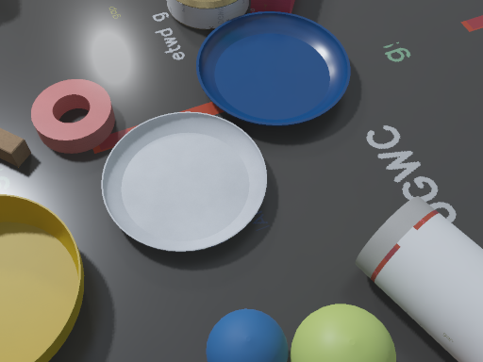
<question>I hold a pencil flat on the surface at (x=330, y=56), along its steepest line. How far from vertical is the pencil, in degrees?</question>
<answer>56</answer>
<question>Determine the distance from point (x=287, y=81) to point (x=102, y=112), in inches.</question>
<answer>7</answer>
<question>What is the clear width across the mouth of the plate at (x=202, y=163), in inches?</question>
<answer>5</answer>
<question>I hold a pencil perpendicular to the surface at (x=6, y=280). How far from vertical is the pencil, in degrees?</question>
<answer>0</answer>
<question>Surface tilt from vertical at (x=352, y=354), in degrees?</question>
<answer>79</answer>
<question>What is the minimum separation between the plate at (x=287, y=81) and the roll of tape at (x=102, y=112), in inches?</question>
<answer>3</answer>
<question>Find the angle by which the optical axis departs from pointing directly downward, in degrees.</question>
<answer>32</answer>
